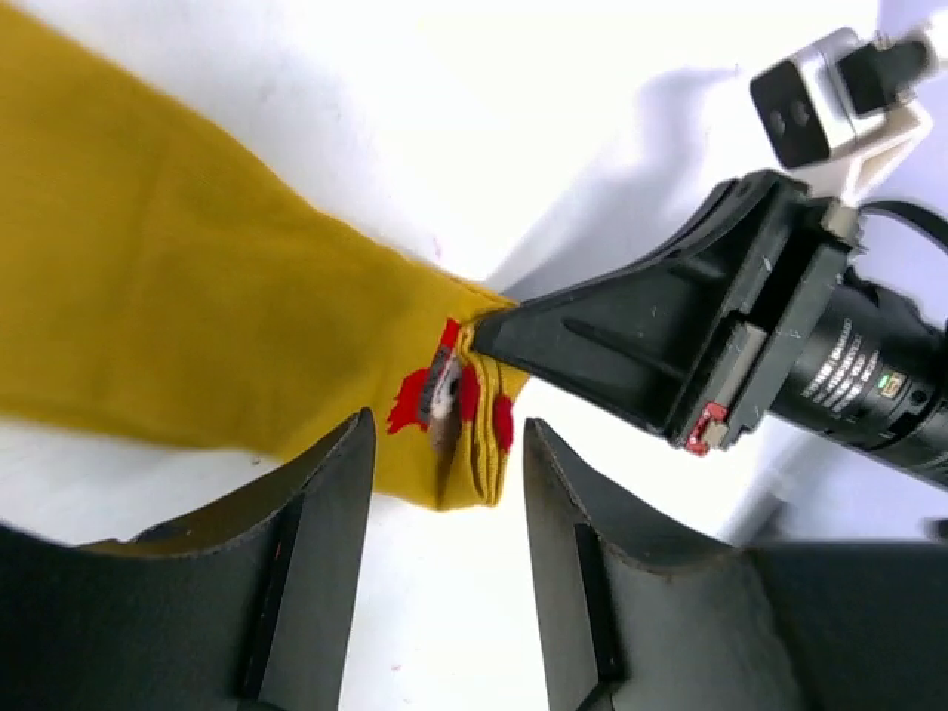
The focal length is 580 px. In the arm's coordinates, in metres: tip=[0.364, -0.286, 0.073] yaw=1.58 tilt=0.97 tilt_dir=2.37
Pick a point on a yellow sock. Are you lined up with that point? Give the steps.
Yellow sock: pixel (185, 307)
Spot straight below the gripper: (330, 382)
Gap right in the picture ≈ -0.041 m
Gap up in the picture ≈ 0.028 m
Picture right, in the arm's axes = (cos(yaw), sin(yaw)) = (cos(1.58), sin(1.58)) = (-0.009, 1.000)
Picture up, in the arm's axes = (-sin(yaw), cos(yaw)) = (-1.000, -0.009)
Move = gap right × picture right + gap up × picture up = -0.041 × (-0.009, 1.000) + 0.028 × (-1.000, -0.009) = (-0.028, -0.041) m
Target = tip + move = (0.364, -0.286) + (-0.028, -0.041) = (0.336, -0.327) m
Distance to move = √((-0.028)² + (-0.041)²) = 0.050 m
Lined up (within 0.02 m)? 0.050 ≥ 0.02, so no
